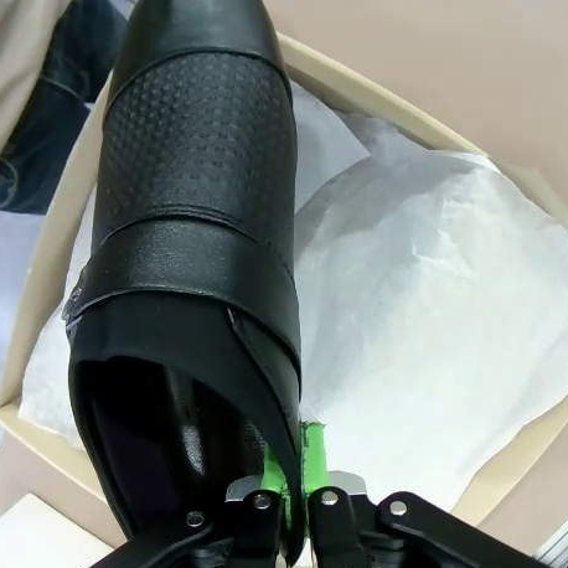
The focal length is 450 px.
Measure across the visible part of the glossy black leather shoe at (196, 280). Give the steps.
Real span ≈ 6.1 cm
Endpoints: (79, 283), (292, 278)
Span in the image = √((292 - 79)² + (283 - 278)²) = 213 px
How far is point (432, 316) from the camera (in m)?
0.244
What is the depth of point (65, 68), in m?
0.432
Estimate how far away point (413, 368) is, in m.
0.260
